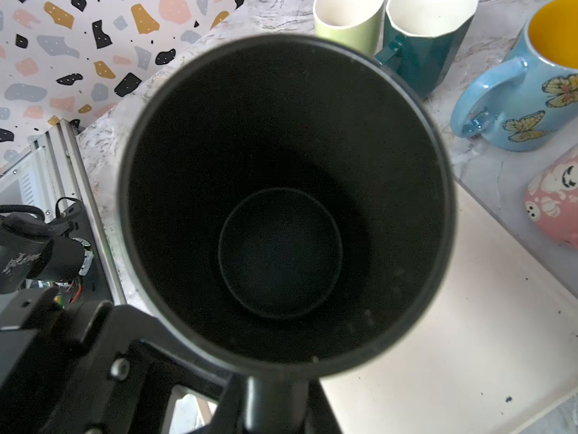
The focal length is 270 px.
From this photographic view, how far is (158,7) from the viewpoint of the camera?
49.8 centimetres

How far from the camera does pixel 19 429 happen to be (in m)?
0.08

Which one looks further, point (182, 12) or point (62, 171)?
point (182, 12)

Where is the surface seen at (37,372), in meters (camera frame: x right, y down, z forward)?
(-0.086, 0.050, 0.087)

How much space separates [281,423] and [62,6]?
64.1 centimetres

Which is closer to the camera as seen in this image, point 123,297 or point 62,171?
point 123,297

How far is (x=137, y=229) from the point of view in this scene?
0.200 ft

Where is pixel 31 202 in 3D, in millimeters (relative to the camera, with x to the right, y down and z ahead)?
(-484, -26, 473)

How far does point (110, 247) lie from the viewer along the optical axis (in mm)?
407

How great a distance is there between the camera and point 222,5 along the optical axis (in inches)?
22.13

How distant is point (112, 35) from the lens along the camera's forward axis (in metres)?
0.49

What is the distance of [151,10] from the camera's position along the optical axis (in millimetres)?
495

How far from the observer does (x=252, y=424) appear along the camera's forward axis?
0.06 meters

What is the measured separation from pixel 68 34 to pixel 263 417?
0.65 meters

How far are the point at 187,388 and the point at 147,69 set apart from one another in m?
0.63

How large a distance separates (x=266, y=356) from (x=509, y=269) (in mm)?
332

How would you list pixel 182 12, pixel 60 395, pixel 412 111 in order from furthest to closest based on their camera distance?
pixel 182 12 → pixel 60 395 → pixel 412 111

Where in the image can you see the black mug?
(285, 208)
